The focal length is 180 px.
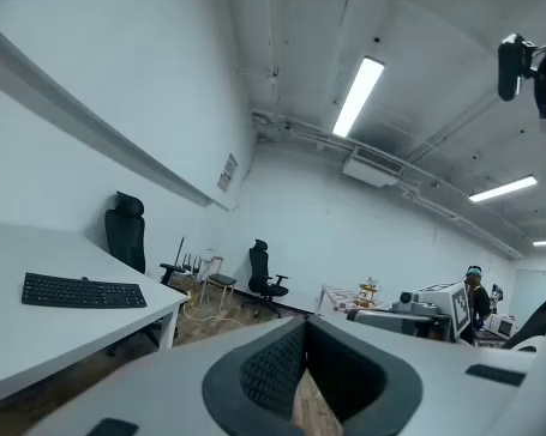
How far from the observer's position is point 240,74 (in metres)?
2.101

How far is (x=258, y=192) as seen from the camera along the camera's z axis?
349.1cm

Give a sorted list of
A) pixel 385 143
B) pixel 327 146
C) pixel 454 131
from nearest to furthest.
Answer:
pixel 454 131 → pixel 385 143 → pixel 327 146

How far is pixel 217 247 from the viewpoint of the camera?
10.954 feet

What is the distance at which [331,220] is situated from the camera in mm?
3287

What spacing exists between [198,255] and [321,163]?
2.824 m

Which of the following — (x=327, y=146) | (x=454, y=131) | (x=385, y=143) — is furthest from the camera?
(x=327, y=146)

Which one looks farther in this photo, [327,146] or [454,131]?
[327,146]

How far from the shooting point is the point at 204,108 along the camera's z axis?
1758 millimetres

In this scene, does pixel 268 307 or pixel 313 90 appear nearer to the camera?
pixel 313 90

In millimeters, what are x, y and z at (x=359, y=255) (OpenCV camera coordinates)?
(1624, 706, 3119)

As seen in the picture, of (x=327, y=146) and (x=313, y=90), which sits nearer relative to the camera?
(x=313, y=90)

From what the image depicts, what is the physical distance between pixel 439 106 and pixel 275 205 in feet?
9.805

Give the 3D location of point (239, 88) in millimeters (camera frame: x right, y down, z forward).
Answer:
(-494, -1744, 2219)

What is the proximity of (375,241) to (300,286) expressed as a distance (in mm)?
1701

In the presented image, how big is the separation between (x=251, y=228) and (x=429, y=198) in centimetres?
366.8

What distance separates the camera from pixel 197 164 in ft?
6.558

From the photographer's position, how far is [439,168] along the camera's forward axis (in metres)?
2.490

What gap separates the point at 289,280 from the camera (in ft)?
10.255

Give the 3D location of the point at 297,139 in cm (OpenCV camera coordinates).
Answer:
(45.6, -162.0, 358.6)

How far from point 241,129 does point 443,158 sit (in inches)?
134.19

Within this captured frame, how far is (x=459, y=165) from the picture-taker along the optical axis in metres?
2.163

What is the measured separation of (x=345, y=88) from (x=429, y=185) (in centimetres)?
260.1
